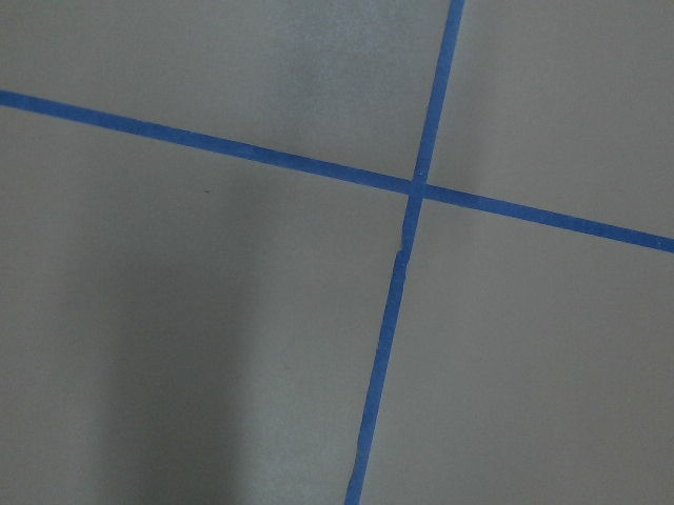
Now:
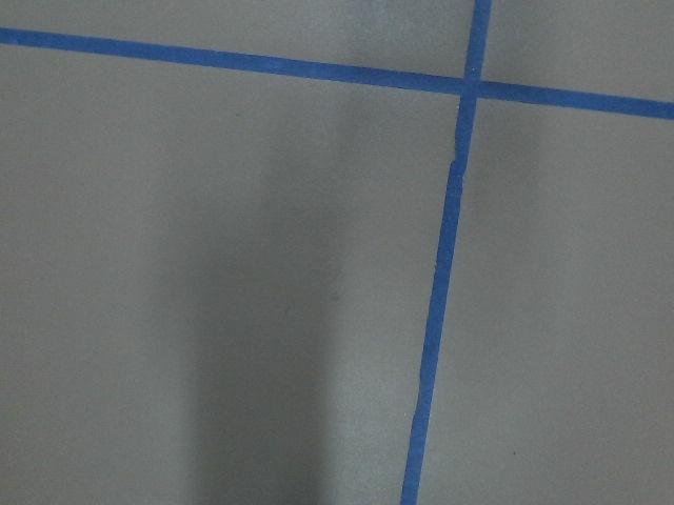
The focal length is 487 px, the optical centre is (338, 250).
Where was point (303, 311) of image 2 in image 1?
[254, 379]
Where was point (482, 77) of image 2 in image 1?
[429, 181]
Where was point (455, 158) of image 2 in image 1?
[401, 248]
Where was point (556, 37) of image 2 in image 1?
[490, 154]
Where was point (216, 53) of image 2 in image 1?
[192, 134]
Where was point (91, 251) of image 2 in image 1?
[47, 310]
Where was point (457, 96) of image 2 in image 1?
[406, 195]
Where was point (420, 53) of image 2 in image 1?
[377, 155]
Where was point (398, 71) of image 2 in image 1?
[357, 168]
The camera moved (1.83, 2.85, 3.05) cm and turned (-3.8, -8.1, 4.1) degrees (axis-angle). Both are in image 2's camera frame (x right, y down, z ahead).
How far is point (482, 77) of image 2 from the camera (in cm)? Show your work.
In image 1: (429, 181)
Lens distortion: small
With the camera's turn undone = (429, 181) rotated by (3.8, 8.1, -4.1) degrees = (498, 135)
Shift in y = 135 - 77 = 58 px
Pixels from centre = 135 - 250 = -115 px
Depth = (focal length * move down - pixels from centre * move ahead) / shift = (487 * 2.85 - (-115) * 3.05) / 58 = (1387.95 - (-350.75)) / 58 = 1738.7 / 58 = 30.0 cm
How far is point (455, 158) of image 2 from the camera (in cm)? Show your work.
In image 1: (401, 248)
Lens distortion: small
With the camera's turn undone = (401, 248) rotated by (3.8, 8.1, -4.1) degrees = (472, 208)
Shift in y = 208 - 158 = 50 px
Pixels from centre = 208 - 250 = -42 px
Depth = (focal length * move down - pixels from centre * move ahead) / shift = (487 * 2.85 - (-42) * 3.05) / 50 = (1387.95 - (-128.1)) / 50 = 1516.05 / 50 = 30.3 cm
